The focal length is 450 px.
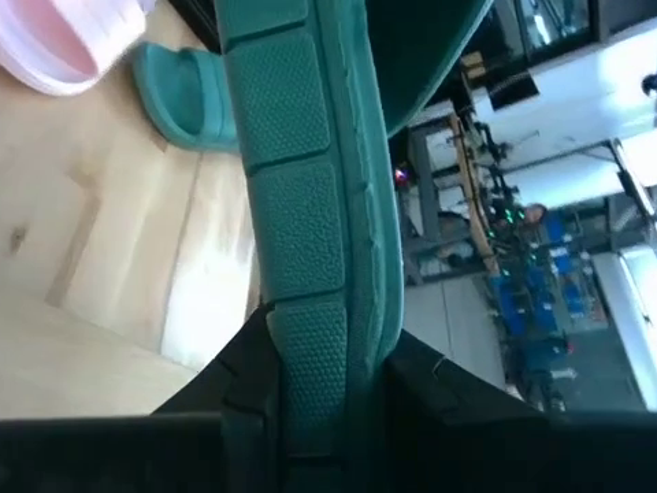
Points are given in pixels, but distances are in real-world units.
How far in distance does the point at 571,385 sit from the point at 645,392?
592 millimetres

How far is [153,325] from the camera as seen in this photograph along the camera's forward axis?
1.221ft

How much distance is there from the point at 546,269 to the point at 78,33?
5181mm

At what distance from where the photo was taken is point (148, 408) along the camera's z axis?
0.954 feet

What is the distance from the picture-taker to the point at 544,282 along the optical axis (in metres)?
4.911

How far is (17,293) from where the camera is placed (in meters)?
0.229

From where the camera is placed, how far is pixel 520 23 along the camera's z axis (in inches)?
169.94

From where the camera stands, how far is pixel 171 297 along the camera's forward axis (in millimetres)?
399

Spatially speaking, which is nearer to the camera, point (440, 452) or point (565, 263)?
point (440, 452)

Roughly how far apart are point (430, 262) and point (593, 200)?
195.0 cm

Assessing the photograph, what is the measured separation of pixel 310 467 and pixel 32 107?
352 millimetres

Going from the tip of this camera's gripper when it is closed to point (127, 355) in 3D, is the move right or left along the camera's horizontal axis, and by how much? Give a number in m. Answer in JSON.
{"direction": "left", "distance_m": 0.133}

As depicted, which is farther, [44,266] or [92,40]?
[92,40]

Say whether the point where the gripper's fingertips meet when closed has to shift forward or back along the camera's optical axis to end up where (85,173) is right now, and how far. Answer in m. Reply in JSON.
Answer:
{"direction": "forward", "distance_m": 0.234}

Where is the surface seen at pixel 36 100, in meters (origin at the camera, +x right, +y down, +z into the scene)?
(-0.223, -0.111, 0.317)

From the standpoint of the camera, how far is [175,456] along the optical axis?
35 millimetres

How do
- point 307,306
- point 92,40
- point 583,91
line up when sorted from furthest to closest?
point 583,91 > point 92,40 > point 307,306

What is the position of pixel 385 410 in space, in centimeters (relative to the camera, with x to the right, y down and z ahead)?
(0.9, 2.8, 7.7)

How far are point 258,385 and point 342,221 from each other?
32 millimetres

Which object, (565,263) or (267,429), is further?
(565,263)

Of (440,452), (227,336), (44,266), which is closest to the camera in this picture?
(440,452)

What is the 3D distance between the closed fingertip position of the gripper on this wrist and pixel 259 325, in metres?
0.024

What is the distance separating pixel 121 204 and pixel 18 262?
0.108 meters

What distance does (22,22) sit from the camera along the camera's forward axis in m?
0.295

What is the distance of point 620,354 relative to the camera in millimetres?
4693

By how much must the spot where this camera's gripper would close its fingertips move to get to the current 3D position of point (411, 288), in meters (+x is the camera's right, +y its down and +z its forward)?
(0.683, 0.333, 3.748)

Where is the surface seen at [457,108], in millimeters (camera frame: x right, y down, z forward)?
(1083, -1167, 3909)
